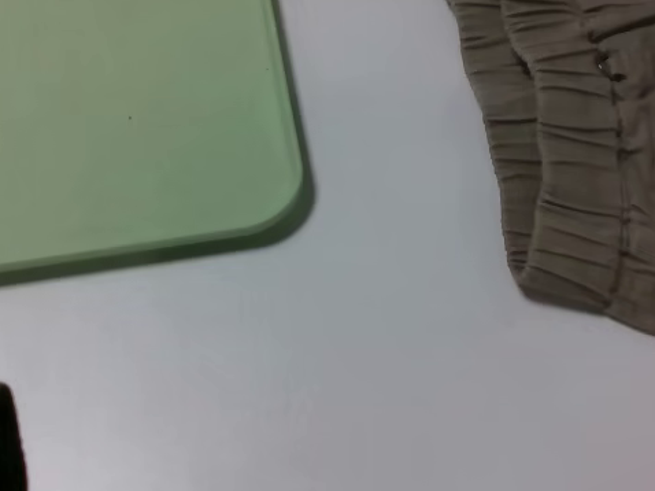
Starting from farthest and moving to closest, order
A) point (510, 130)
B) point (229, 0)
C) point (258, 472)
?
point (229, 0) → point (510, 130) → point (258, 472)

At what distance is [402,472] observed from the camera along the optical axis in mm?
356

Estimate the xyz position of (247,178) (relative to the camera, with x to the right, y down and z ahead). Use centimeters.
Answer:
(-4.2, -3.4, 42.6)

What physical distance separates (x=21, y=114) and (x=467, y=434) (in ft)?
0.937

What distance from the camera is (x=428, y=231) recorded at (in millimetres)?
416

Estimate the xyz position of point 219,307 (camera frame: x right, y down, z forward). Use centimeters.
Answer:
(-5.2, 3.0, 39.5)

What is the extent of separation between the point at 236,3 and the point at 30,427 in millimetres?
263

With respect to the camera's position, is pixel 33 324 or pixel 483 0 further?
pixel 483 0

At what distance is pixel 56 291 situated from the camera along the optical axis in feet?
1.316

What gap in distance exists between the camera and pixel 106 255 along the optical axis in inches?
15.86

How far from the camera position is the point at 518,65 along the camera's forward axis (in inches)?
17.09

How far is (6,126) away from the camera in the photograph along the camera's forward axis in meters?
0.446

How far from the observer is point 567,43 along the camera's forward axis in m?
0.437

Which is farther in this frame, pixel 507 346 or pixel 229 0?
pixel 229 0

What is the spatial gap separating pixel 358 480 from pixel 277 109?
0.201 meters

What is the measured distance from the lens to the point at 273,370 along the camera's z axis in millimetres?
379

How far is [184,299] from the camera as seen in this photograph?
39.8 cm

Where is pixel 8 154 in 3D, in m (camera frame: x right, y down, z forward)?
(-0.167, -0.048, 0.437)

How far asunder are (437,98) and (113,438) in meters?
0.245

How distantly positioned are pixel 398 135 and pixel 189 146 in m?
0.111

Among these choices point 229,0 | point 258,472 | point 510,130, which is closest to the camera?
point 258,472

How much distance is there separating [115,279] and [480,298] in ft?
0.575
